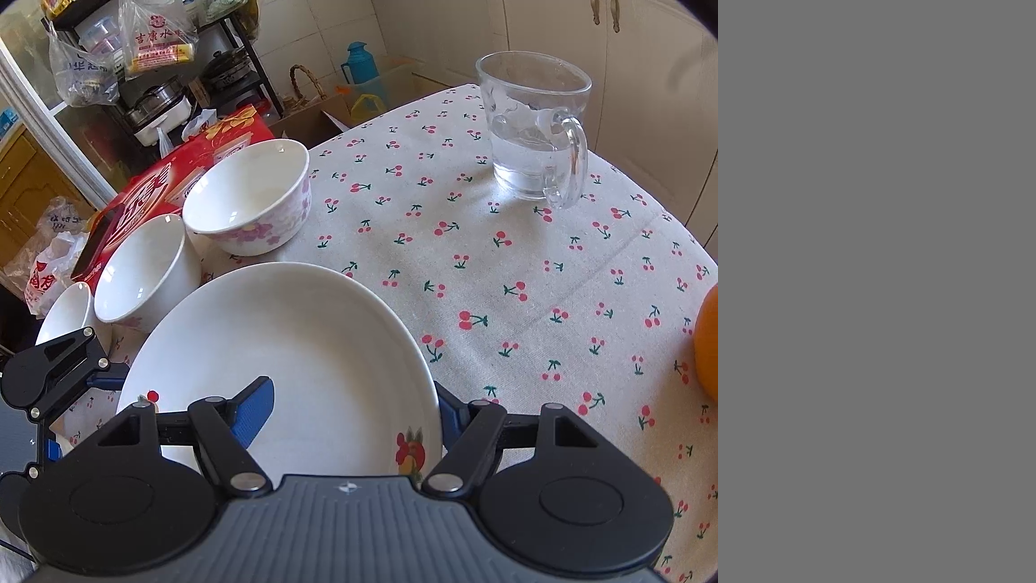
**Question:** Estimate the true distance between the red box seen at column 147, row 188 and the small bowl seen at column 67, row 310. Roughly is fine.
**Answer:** 33 cm

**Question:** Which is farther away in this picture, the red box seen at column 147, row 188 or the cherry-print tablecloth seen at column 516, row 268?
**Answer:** the red box

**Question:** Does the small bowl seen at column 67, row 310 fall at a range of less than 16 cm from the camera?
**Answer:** no

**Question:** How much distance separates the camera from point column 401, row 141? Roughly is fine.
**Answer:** 30 cm

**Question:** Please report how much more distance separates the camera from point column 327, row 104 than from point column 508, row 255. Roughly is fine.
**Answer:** 66 cm

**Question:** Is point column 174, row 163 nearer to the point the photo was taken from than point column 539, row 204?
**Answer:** no

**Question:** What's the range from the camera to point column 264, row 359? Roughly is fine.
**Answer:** 17 cm

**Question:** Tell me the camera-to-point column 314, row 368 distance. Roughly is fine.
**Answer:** 15 cm

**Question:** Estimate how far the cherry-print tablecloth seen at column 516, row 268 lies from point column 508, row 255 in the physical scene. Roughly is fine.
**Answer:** 1 cm

